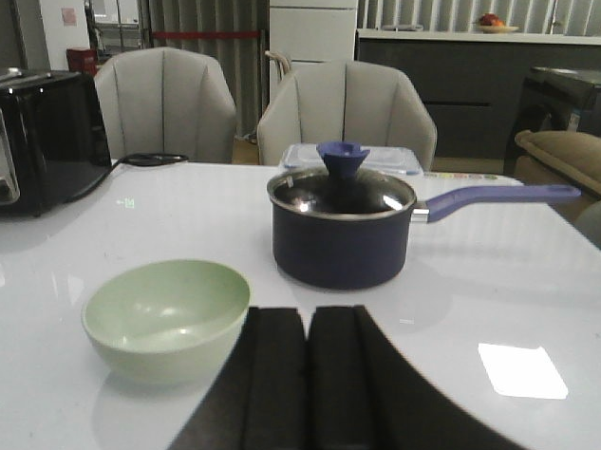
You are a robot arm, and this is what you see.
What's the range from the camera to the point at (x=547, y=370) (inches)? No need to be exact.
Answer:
Roughly 16 in
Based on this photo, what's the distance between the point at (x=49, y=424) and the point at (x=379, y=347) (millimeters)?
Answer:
Roughly 334 mm
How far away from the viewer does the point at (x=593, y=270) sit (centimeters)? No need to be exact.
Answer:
Roughly 57 cm
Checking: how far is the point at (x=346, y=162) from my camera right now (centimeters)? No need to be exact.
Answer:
Roughly 51 cm
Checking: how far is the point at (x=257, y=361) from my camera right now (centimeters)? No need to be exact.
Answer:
Roughly 9 cm
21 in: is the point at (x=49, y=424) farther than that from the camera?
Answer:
No
